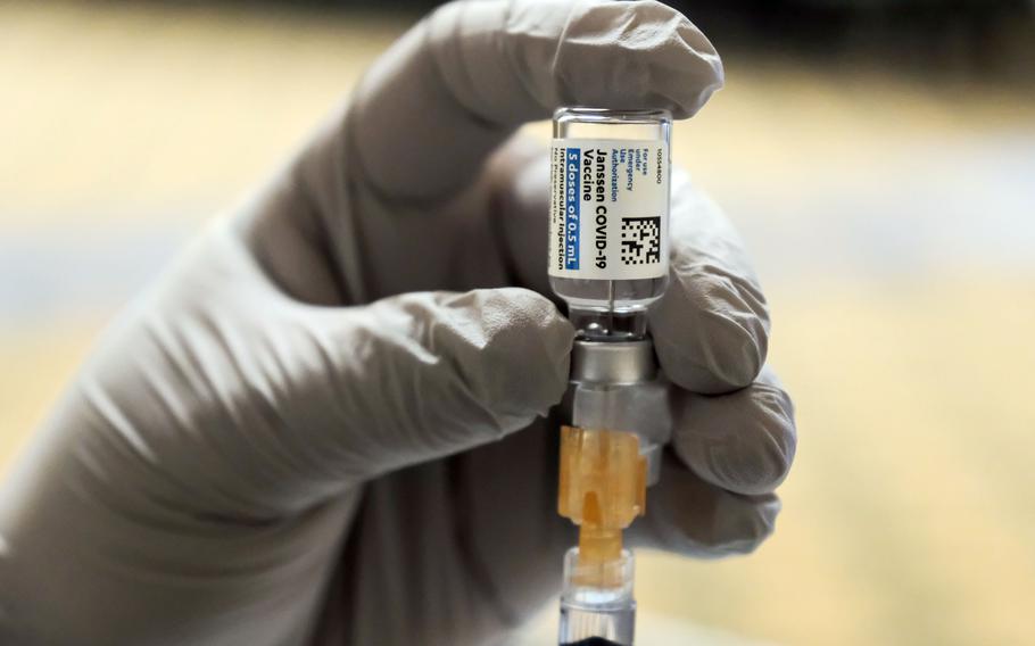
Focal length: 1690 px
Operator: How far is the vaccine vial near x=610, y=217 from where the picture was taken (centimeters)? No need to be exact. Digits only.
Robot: 22
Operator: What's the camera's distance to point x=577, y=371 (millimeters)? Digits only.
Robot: 229
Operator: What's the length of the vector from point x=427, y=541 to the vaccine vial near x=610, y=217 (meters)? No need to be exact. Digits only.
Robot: 0.09
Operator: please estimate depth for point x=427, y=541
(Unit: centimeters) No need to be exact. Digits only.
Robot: 28
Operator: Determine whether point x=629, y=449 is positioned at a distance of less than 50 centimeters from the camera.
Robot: Yes.
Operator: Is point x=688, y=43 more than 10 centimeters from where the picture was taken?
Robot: Yes.
